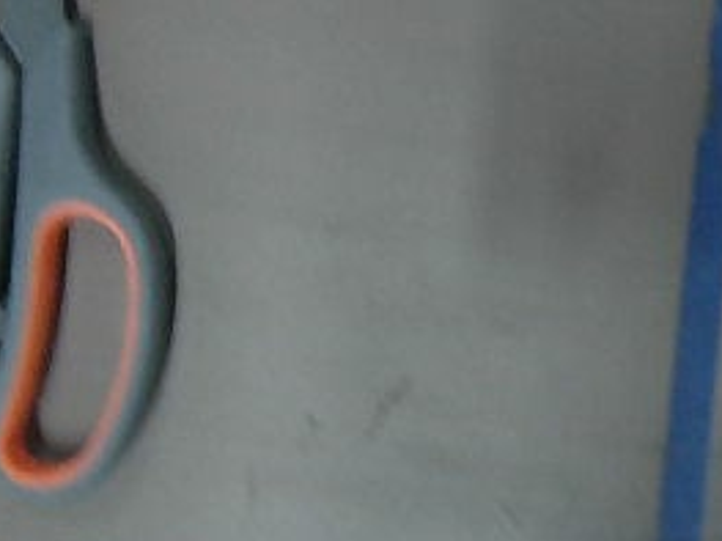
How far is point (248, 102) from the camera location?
0.967 feet

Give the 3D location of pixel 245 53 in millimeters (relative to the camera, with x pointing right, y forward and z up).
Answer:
(-26, 293, 49)

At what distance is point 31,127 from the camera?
0.303 meters

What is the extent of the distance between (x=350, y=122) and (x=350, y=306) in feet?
0.140

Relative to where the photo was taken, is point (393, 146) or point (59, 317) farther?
point (59, 317)

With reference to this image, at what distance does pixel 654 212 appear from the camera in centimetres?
28.0

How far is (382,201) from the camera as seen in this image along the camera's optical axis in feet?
0.961

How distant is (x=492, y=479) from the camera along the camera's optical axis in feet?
0.984

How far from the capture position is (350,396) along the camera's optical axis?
303 mm

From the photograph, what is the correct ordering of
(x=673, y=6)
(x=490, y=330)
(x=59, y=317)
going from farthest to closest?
(x=59, y=317) > (x=490, y=330) > (x=673, y=6)

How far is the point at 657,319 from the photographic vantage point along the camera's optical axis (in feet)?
0.934

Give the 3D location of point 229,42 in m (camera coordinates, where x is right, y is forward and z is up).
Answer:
(-0.030, 0.293, 0.052)

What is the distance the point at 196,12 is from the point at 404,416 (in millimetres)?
104

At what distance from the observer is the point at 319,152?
0.294 m

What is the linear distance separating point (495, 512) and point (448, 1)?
119mm

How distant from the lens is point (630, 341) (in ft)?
0.942

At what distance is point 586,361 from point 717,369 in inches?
1.19

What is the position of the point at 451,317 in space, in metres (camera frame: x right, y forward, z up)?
(0.021, 0.295, -0.011)

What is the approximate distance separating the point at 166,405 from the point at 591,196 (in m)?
0.112

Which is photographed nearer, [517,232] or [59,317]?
[517,232]

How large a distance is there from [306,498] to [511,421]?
0.172 feet

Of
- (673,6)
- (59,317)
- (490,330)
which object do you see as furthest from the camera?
(59,317)
